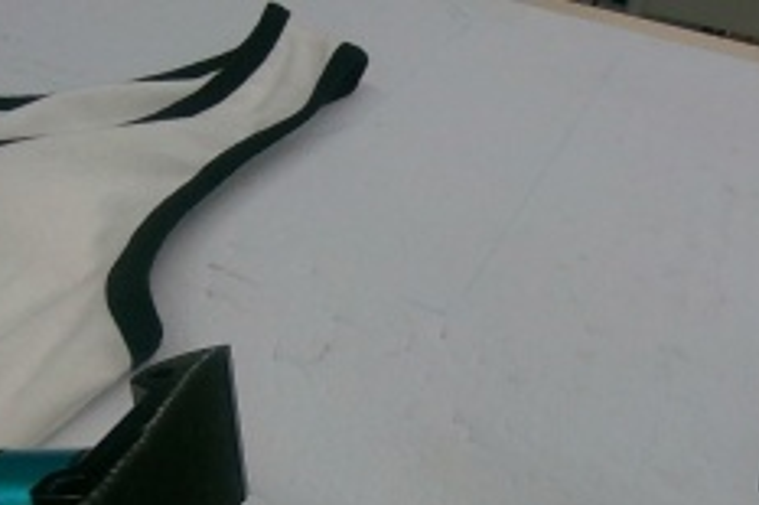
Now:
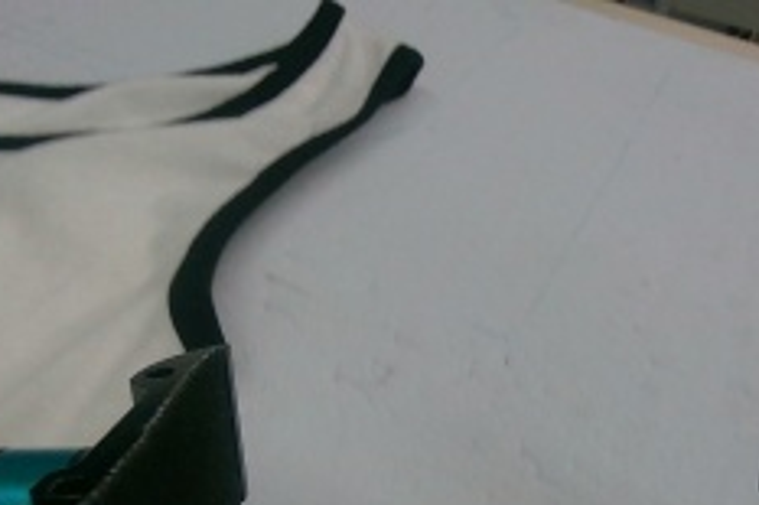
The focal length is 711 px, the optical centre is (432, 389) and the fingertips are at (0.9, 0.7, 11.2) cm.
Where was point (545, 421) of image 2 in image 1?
[479, 389]
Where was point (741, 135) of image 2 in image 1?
[685, 117]
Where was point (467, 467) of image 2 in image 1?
[401, 434]
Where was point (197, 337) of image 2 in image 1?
[135, 324]
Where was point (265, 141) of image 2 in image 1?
[210, 139]
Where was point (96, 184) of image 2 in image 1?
[42, 185]
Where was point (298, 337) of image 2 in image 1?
[237, 320]
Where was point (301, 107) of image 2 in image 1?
[245, 106]
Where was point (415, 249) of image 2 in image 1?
[356, 234]
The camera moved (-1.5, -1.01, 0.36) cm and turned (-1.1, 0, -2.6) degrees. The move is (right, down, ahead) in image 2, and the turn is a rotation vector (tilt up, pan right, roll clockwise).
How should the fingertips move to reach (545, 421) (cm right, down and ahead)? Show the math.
In image 1: (479, 389)
Lens distortion: small
Corrected for the turn = (479, 389) rotated by (1.1, 0, 2.6) degrees = (479, 377)
Shift in x = 479 − 545 = -66 px
Pixels from centre = 479 − 432 = 47 px
Depth = (focal length × move right − pixels from centre × move ahead) / shift = (711 × (-1.5) − 47 × 0.36) / (-66) = (-1066.5 − 16.92) / (-66) = -1083.42 / (-66) = 16.4 cm
Right of the camera = (x − centre x) × depth / focal length = (545 − 432) × 16.4 / 711 = 2.6 cm
Down from the camera = (y − centre y) × depth / focal length = (421 − 389) × 16.4 / 711 = 0.7 cm
From the fingertips = (right, down, depth) − fingertips = (2.6, 0.7, 16.4) − (0.9, 0.7, 11.2) = (1.7, 0.0, 5.2) cm
Between the fingers? no
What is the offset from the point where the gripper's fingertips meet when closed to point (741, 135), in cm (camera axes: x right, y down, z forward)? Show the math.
In image 1: (685, 117)
Lens distortion: small
Corrected for the turn = (685, 117) rotated by (1.1, 0, 2.6) degrees = (699, 113)
Shift in x = 699 − 741 = -42 px
Pixels from centre = 699 − 432 = 267 px
Depth = (focal length × move right − pixels from centre × move ahead) / shift = (711 × (-1.5) − 267 × 0.36) / (-42) = (-1066.5 − 96.12) / (-42) = -1162.62 / (-42) = 27.7 cm
Right of the camera ≈ 12.1 cm
Down from the camera ≈ -10.0 cm
From the fingertips = (right, down, depth) − fingertips = (12.1, -10.0, 27.7) − (0.9, 0.7, 11.2) = (11.2, -10.7, 16.5) cm
Between the fingers? no
